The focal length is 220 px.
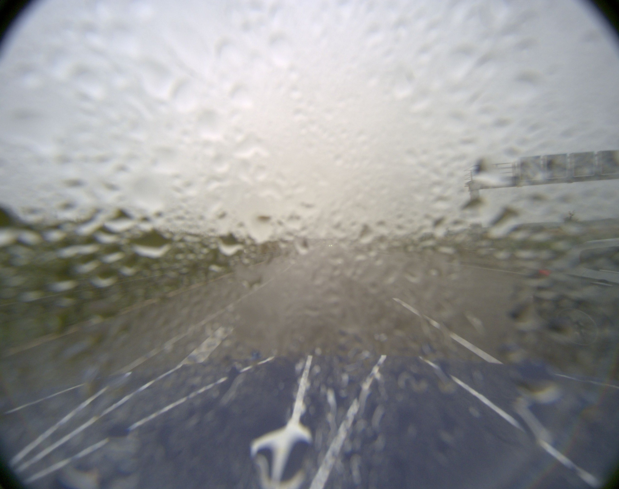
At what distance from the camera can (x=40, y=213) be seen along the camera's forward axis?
34.9 ft

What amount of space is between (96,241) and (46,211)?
2.26 m

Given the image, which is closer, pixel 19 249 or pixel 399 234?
pixel 399 234

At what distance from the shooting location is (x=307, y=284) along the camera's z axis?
868 cm

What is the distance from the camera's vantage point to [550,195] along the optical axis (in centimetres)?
1431

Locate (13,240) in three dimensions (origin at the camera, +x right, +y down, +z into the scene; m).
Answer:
(-11.63, -0.24, 8.49)

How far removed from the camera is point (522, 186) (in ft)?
52.2

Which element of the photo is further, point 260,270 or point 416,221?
point 260,270

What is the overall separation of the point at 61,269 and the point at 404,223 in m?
12.4

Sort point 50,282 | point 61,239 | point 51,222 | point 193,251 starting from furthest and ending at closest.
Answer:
point 193,251 > point 51,222 > point 61,239 > point 50,282

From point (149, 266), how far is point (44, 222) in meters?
4.82

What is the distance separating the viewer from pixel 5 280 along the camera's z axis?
6.85m

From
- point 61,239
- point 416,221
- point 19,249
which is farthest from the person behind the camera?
point 61,239

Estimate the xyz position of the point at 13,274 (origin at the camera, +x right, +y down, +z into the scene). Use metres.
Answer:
(-9.78, 0.90, 7.15)

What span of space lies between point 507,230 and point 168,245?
54.8 metres

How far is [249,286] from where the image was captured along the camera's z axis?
898 cm

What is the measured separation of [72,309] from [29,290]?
4.62 m

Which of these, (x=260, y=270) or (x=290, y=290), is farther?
(x=260, y=270)

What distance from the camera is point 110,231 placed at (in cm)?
1345

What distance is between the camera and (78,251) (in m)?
10.2

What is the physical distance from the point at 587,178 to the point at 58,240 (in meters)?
31.1

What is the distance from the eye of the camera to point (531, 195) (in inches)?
581

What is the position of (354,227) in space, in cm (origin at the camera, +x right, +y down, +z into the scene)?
(75, -33, 372)
